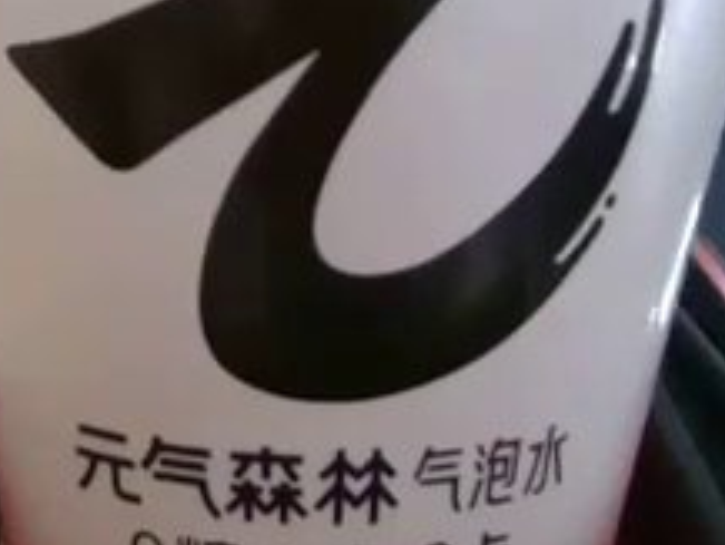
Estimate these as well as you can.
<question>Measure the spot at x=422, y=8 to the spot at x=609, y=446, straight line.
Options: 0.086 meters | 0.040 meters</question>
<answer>0.040 meters</answer>
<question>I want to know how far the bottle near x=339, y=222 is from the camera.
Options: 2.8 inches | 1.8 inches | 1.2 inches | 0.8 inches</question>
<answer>2.8 inches</answer>
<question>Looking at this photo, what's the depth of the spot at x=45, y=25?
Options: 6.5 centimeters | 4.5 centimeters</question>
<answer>6.5 centimeters</answer>
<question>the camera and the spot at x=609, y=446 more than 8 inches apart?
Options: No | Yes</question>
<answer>No</answer>
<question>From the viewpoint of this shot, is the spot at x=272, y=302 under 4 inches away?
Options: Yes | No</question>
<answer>Yes</answer>
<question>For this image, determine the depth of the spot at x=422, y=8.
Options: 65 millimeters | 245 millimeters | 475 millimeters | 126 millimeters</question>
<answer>65 millimeters</answer>
